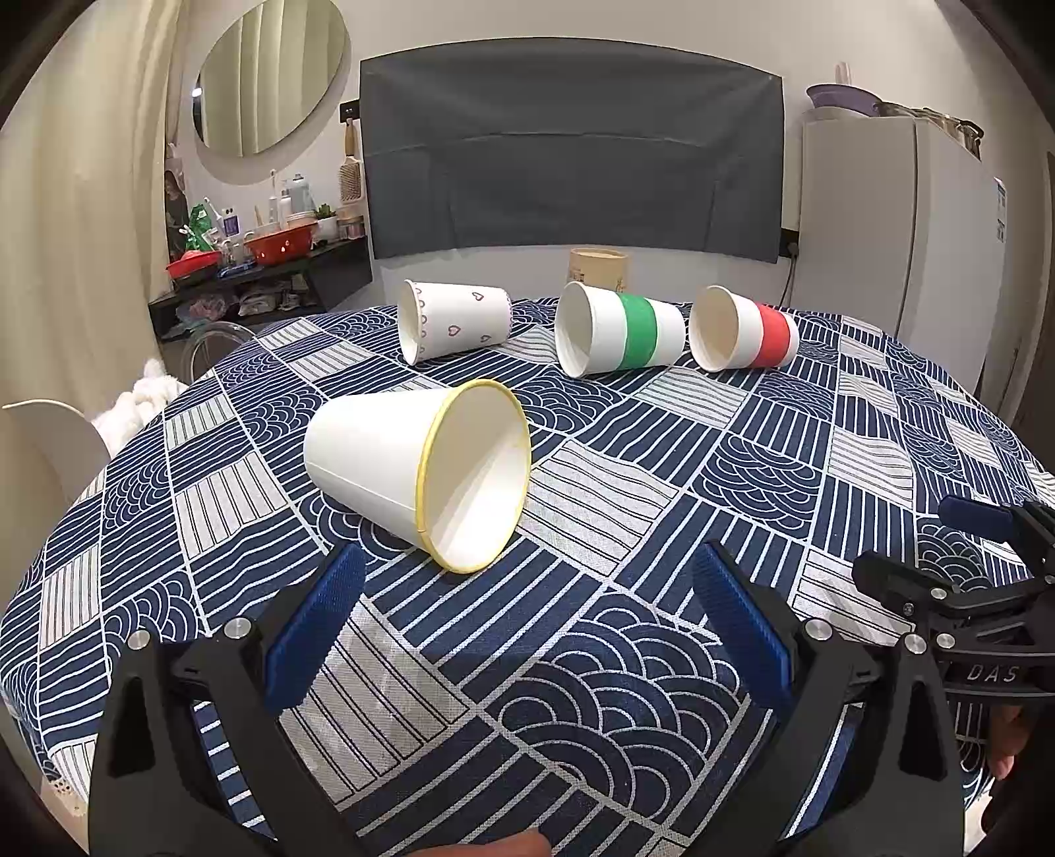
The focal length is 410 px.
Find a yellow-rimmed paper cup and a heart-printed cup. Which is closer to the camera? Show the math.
Yellow-rimmed paper cup: at (375, 462), depth: about 14.0 cm
Heart-printed cup: at (441, 316), depth: about 31.3 cm
Compare the depths: 14.0 < 31.3
Closer to the camera: yellow-rimmed paper cup
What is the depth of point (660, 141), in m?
0.811
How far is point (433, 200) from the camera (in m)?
0.925
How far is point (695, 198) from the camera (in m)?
0.889
